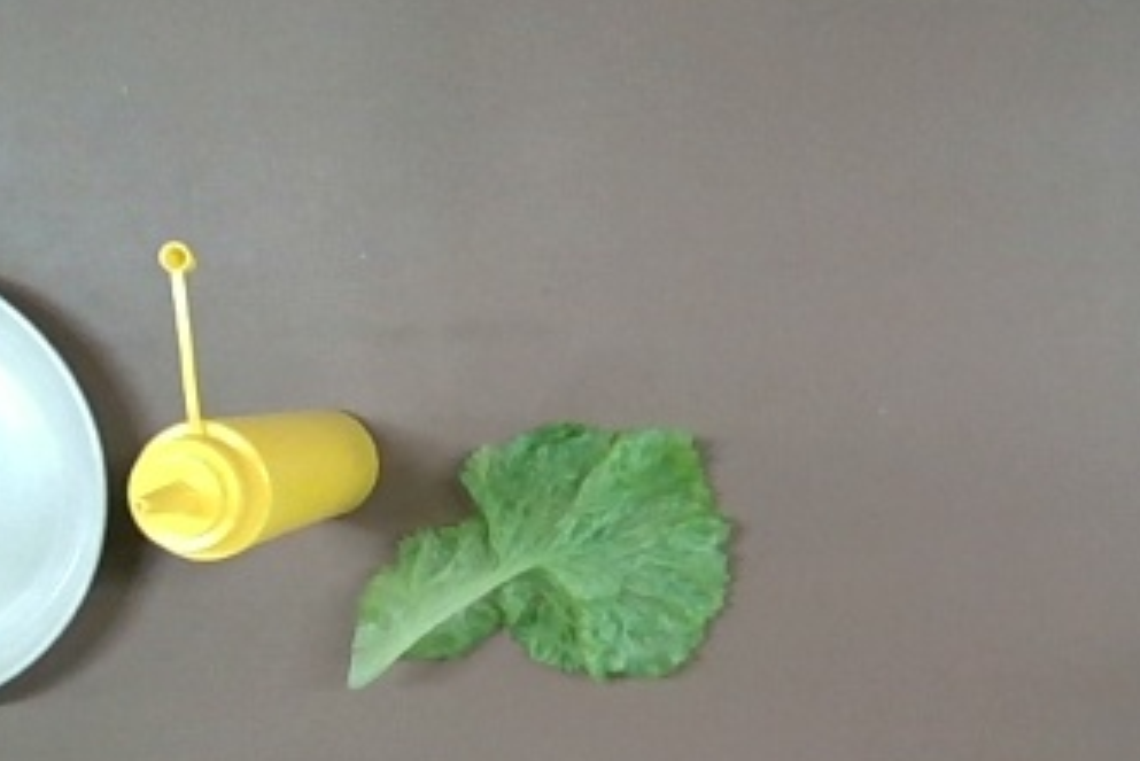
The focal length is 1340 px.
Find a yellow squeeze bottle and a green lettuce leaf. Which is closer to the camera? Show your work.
Yellow squeeze bottle: at (222, 483), depth ≈ 43.6 cm
Green lettuce leaf: at (597, 545), depth ≈ 57.0 cm
Compare the depths: 43.6 < 57.0
Answer: yellow squeeze bottle
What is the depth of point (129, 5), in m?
0.565
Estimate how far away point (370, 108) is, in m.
0.568
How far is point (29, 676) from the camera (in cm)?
60.0
